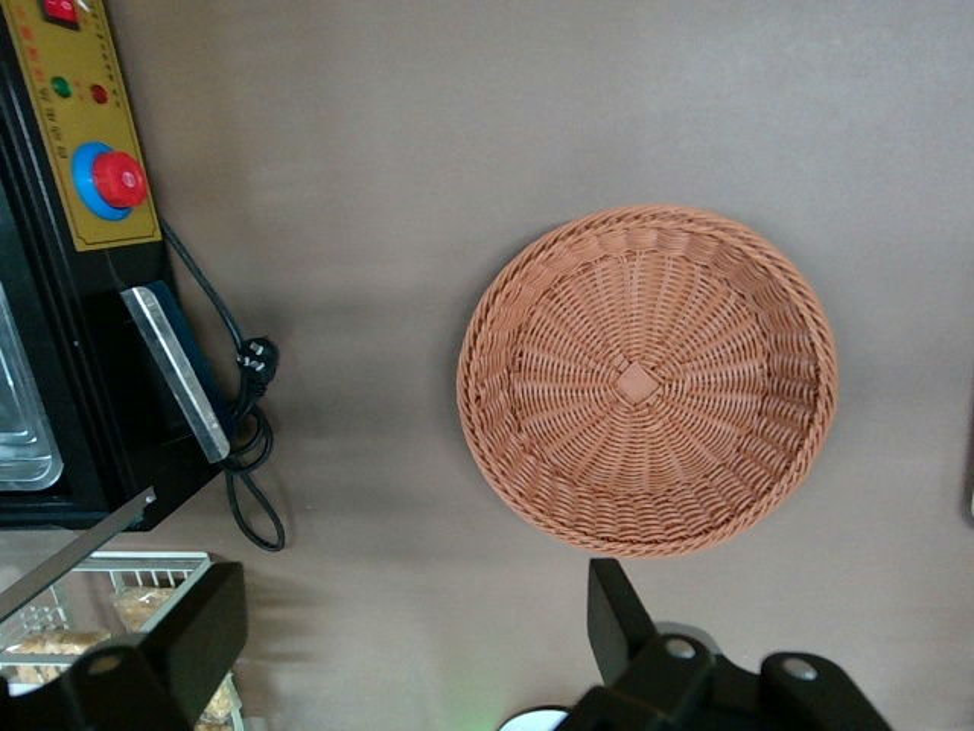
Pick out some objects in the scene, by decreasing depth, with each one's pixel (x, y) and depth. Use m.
1. white wire basket: [84, 599], 0.678 m
2. black power cord: [257, 358], 0.534 m
3. round wicker basket: [653, 379], 0.503 m

